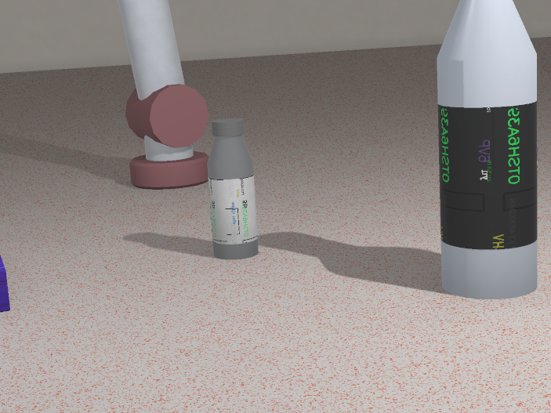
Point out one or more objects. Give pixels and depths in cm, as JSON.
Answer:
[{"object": "bottle", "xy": [232, 192], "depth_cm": 91.5}]

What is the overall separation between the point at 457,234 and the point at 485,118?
0.095 metres

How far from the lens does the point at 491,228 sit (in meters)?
0.755

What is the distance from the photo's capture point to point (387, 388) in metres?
0.607

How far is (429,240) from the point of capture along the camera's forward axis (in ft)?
3.149

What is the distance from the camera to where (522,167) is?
2.463 ft

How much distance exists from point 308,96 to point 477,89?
169.9 cm

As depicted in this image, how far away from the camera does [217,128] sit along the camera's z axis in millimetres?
912

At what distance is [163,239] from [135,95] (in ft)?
1.218

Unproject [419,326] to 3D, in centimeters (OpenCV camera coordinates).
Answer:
(10.5, 8.7, 71.5)

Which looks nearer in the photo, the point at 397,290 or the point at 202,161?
the point at 397,290

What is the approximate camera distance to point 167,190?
4.238ft

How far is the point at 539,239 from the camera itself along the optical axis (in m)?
0.939

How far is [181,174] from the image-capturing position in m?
1.298

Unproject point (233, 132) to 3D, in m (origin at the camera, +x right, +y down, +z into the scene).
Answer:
(-0.039, -0.069, 0.911)

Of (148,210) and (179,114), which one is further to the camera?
(179,114)

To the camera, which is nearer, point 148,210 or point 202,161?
point 148,210

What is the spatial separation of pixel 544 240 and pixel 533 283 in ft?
0.547
